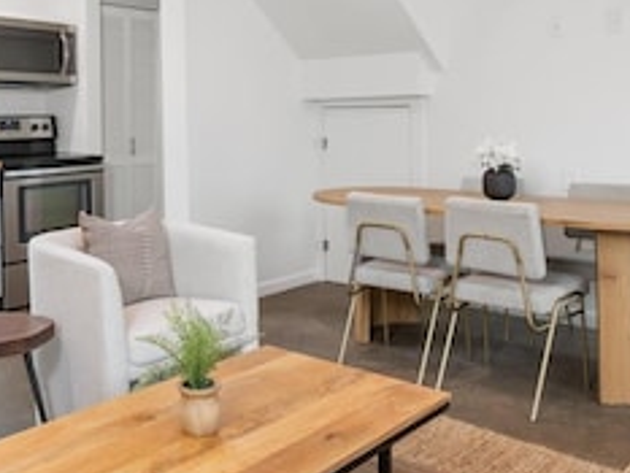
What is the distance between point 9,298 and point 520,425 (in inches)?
119

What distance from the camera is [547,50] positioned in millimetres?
4558

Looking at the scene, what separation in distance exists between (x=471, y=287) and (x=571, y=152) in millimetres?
1594

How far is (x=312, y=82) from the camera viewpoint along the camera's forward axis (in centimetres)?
538

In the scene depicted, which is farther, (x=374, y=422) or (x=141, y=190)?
(x=141, y=190)

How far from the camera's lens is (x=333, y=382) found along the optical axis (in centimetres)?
219

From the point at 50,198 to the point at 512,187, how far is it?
9.06 feet

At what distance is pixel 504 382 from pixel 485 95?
6.49ft

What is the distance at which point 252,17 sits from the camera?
497 cm

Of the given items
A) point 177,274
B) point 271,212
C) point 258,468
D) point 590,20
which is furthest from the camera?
point 271,212

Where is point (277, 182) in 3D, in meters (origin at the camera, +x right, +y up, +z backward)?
(-0.28, 0.40, -5.27)

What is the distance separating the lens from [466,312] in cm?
475

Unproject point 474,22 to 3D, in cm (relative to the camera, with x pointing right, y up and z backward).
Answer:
(100, 139, -480)

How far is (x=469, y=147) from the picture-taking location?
193 inches

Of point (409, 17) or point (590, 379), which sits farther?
point (409, 17)

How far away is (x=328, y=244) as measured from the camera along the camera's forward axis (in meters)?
5.62

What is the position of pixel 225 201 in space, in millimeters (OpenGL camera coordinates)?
(-597, 248, -4874)

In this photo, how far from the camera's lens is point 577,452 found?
9.42 feet

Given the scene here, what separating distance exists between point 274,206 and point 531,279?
91.9 inches

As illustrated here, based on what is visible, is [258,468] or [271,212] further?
[271,212]

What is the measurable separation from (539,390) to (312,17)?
113 inches

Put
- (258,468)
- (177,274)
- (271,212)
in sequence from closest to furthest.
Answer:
1. (258,468)
2. (177,274)
3. (271,212)

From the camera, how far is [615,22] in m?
4.32
